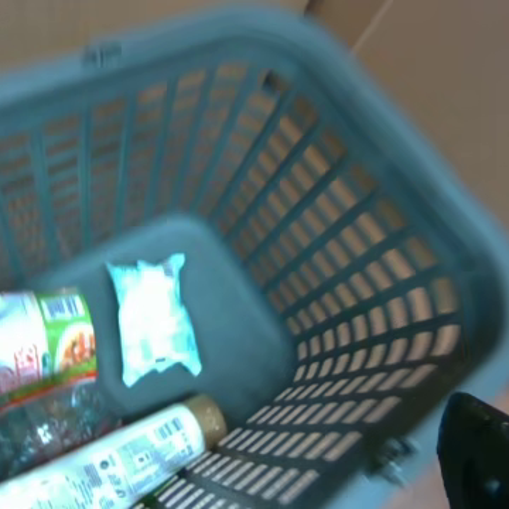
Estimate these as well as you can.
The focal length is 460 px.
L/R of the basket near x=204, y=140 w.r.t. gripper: Right
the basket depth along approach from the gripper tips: 13.5 inches
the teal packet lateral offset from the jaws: 1.2 inches left
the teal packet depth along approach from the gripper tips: 11.2 inches
